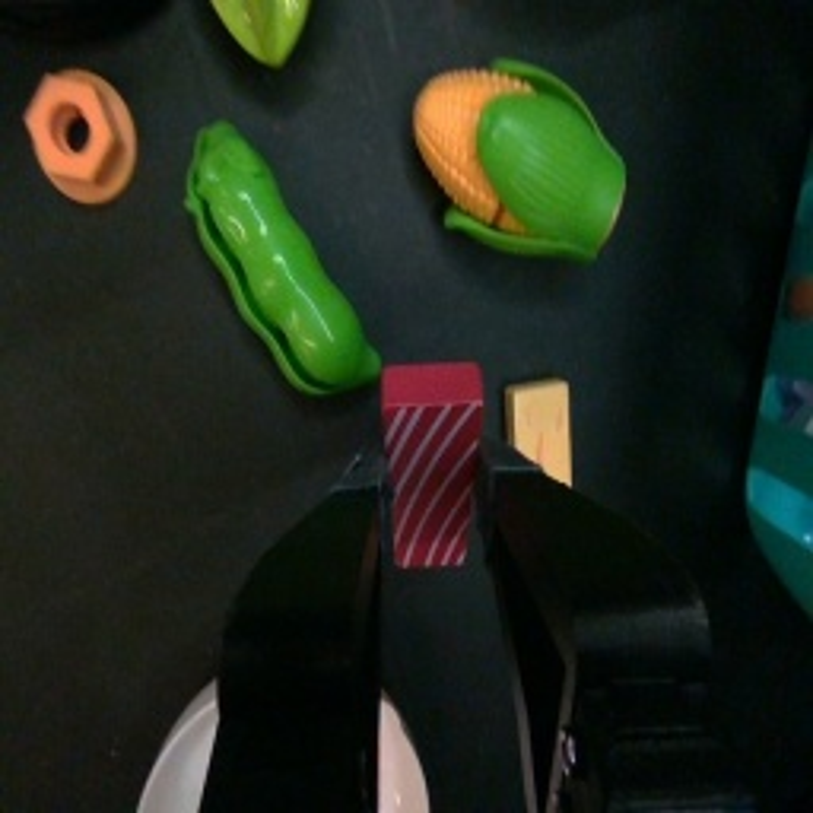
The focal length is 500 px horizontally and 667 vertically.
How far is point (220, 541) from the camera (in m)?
0.20
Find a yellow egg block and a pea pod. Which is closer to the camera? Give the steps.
Yellow egg block: at (538, 430), depth ≈ 20.8 cm
Pea pod: at (284, 265), depth ≈ 16.7 cm
Depths: 16.7 < 20.8
Answer: pea pod
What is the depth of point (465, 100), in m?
0.17
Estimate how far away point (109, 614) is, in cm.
19.4
